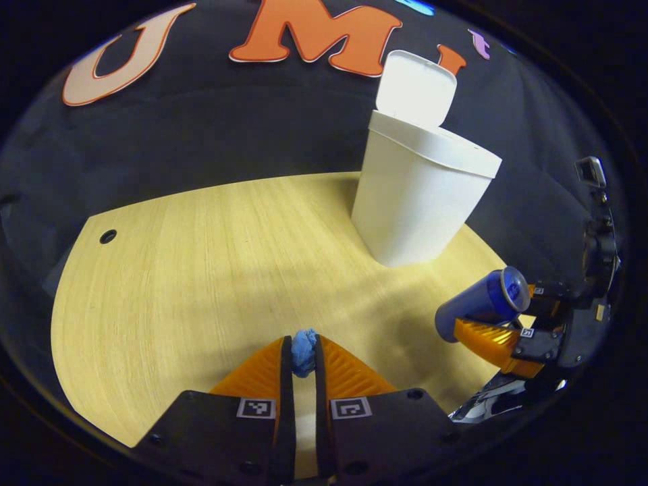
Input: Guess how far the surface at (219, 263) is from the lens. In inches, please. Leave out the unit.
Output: 11.6
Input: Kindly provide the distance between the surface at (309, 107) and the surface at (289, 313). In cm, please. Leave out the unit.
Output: 45.4
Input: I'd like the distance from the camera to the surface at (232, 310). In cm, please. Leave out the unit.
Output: 24.3
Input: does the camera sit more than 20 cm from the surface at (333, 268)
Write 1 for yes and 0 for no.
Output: 1
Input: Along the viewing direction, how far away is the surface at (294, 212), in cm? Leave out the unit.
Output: 41.0
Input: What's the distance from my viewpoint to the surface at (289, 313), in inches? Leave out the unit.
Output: 10.0
